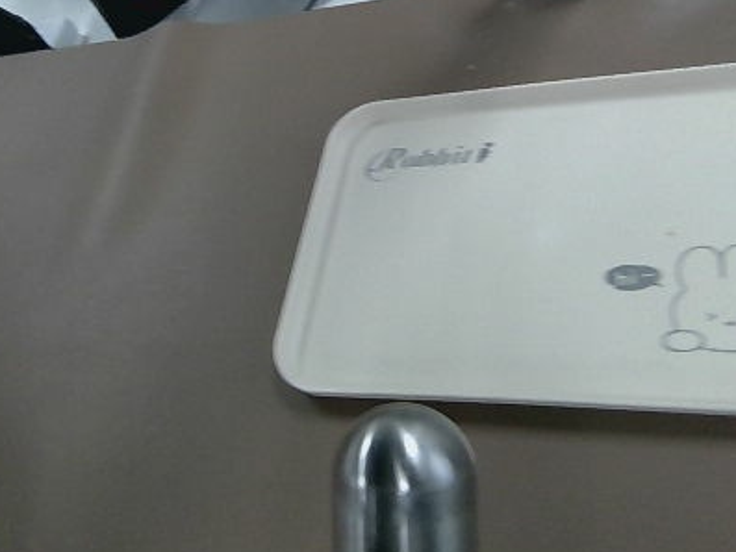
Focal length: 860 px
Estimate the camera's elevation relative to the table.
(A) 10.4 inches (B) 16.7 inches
(B) 16.7 inches
